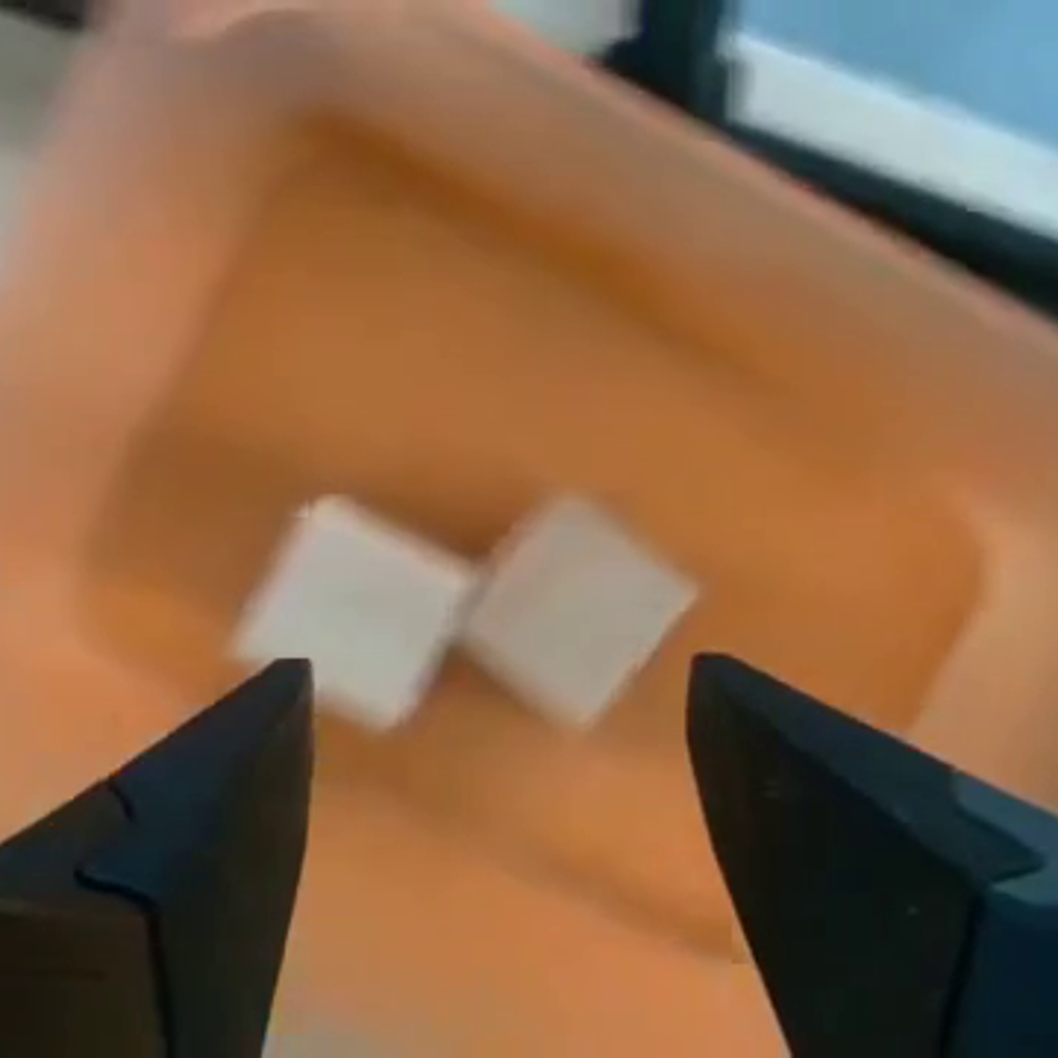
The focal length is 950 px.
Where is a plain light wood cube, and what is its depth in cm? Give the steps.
Position in the image: (360, 601)
Endpoints: (275, 569), (440, 658)
Apparent size = sqrt((440 - 275)**2 + (658 - 569)**2) = 187 px
True size ~ 3.3 cm
Distance = focal length * true size / apparent size = 950 * 3.3 / 187 = 16.8 cm
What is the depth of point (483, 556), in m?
0.193
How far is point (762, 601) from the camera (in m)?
0.195
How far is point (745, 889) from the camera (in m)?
0.090
